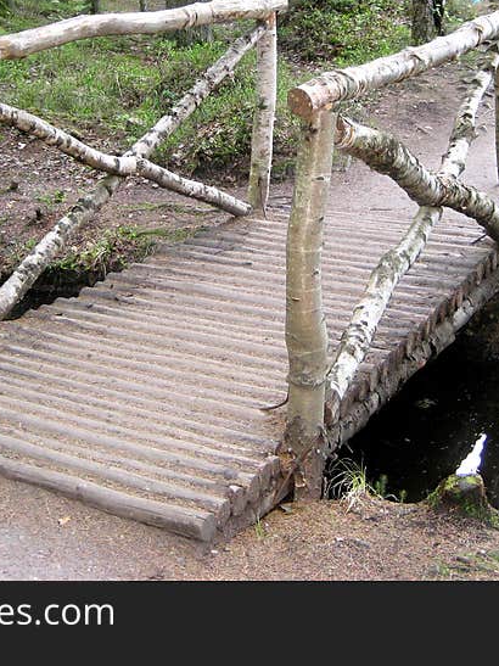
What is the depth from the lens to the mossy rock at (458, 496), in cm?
360.0
